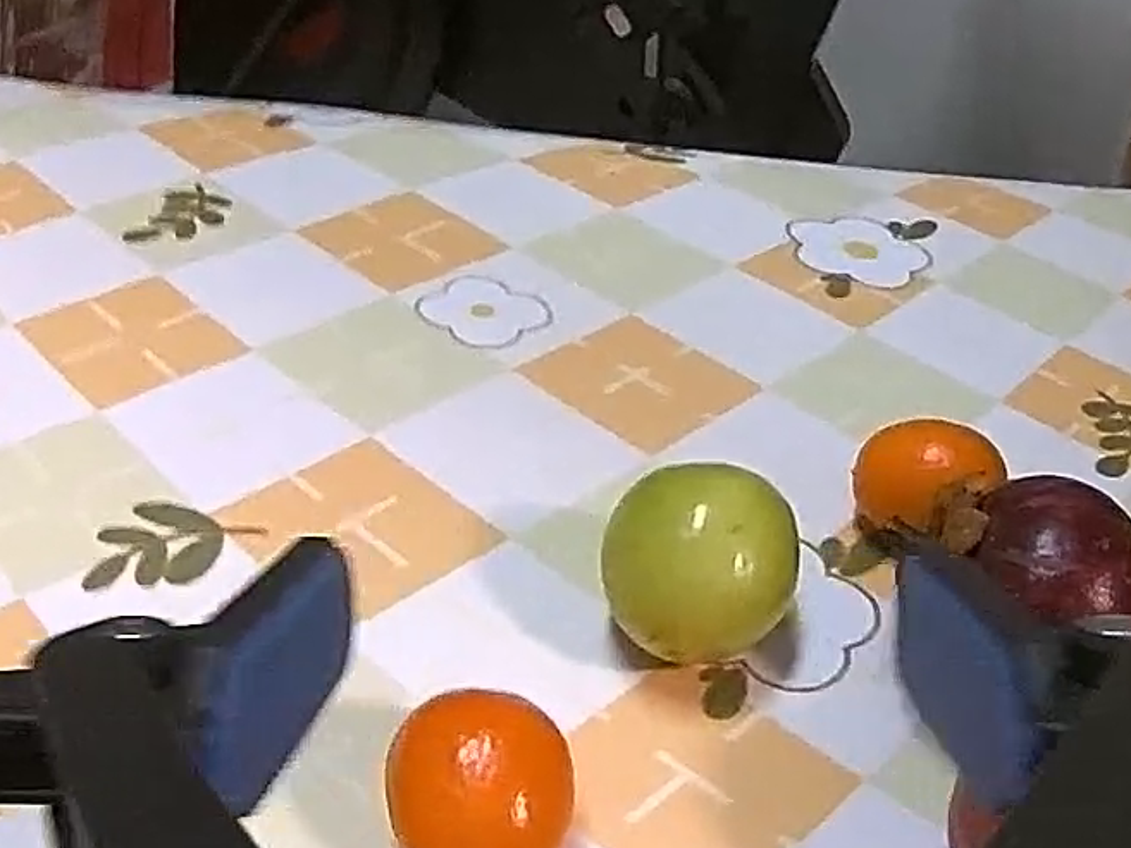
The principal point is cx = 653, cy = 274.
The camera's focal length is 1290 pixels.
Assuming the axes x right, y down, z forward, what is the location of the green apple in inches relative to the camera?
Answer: (0.6, 2.6, 11.0)
